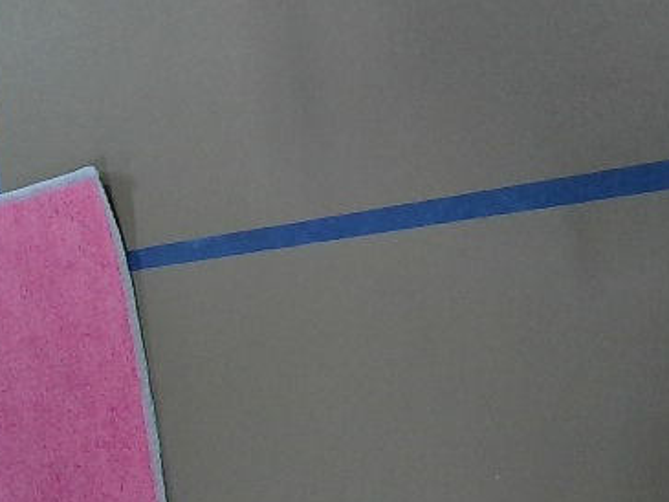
I'd like the distance from the camera to the surface at column 15, row 345.
A) 0.270 metres B) 0.705 metres C) 0.437 metres D) 1.139 metres
C) 0.437 metres
I'd like the distance from the camera to the surface at column 107, row 173.
A) 0.241 metres B) 0.406 metres
B) 0.406 metres
I'd like the distance from the camera to the surface at column 296, row 39.
A) 0.766 metres B) 0.355 metres
B) 0.355 metres
I'd like the distance from the camera to the surface at column 85, row 206.
A) 1.813 metres B) 0.195 metres C) 0.863 metres D) 0.411 metres
D) 0.411 metres
I'd like the distance from the camera to the surface at column 175, row 196.
A) 0.388 metres B) 0.233 metres
A) 0.388 metres
I'd like the distance from the camera to the surface at column 497, row 400.
A) 0.195 metres B) 0.895 metres C) 0.538 metres D) 0.324 metres
D) 0.324 metres
How far into the scene is the surface at column 13, row 334, counting from the camera?
A) 0.437 metres B) 0.308 metres C) 0.878 metres D) 0.620 metres
A) 0.437 metres
